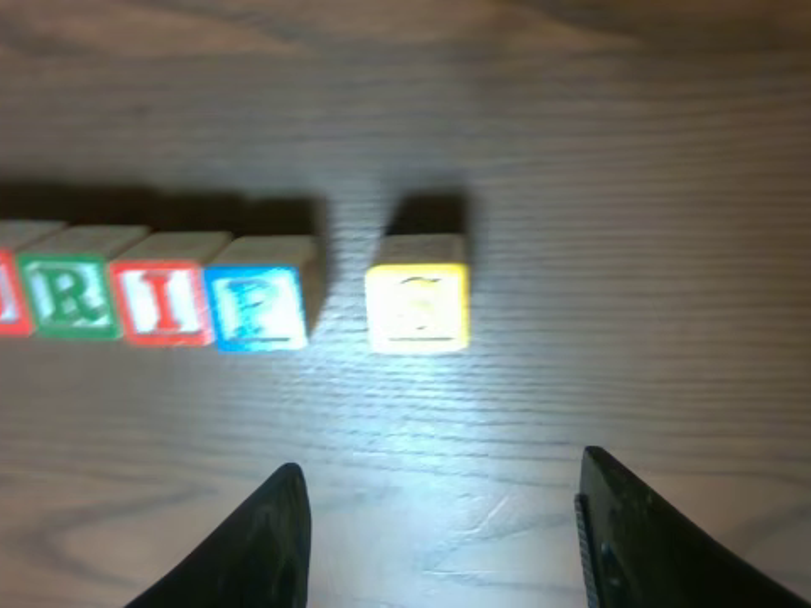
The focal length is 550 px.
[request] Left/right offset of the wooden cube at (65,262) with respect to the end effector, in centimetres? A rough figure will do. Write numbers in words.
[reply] left twelve centimetres
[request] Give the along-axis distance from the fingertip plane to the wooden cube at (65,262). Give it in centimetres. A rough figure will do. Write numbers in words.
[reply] nine centimetres
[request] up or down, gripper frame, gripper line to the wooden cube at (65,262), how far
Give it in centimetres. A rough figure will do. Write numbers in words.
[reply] up one centimetre
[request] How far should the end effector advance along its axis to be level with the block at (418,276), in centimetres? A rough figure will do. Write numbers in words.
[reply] eight centimetres
